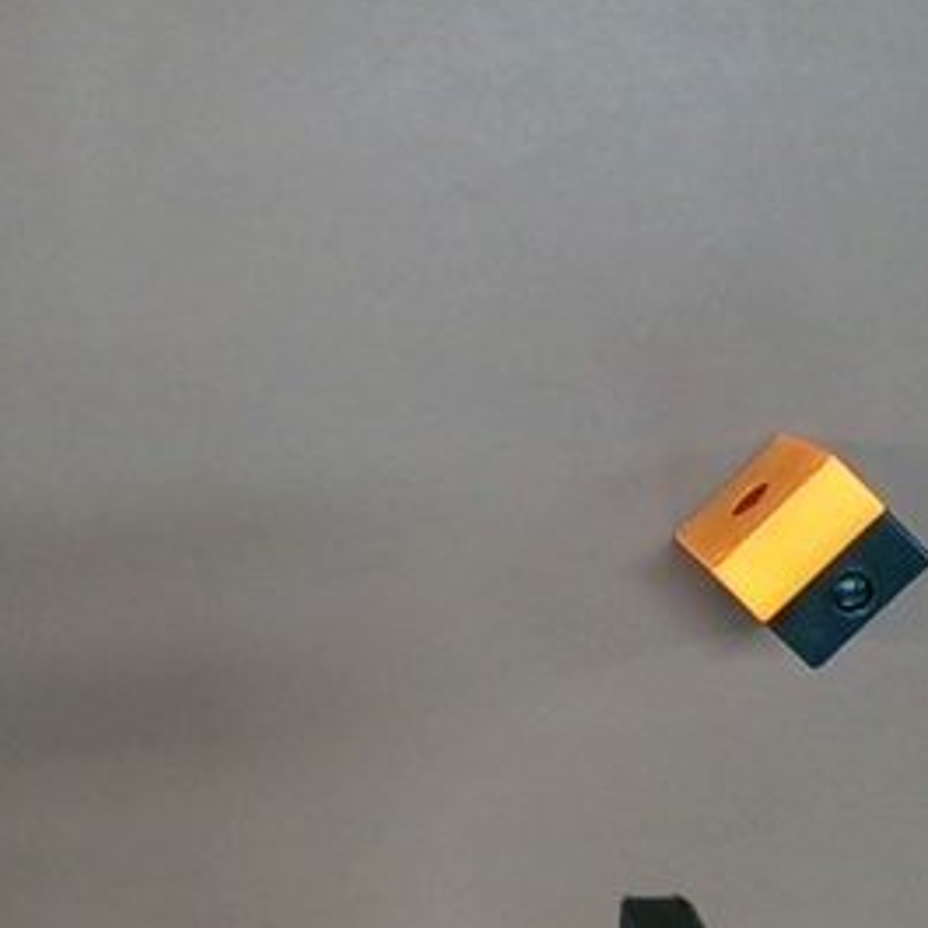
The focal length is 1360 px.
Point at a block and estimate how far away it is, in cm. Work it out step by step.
Pixel: (800, 534)
Endpoints: (736, 476), (874, 615)
Apparent size = sqrt((874 - 736)^2 + (615 - 476)^2) = 196 px
True size: about 8.8 cm
Depth = focal length * true size / apparent size = 1360 * 8.8 / 196 = 61.1 cm
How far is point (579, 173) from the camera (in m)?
0.633
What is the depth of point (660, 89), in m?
0.626
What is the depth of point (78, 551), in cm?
66.6
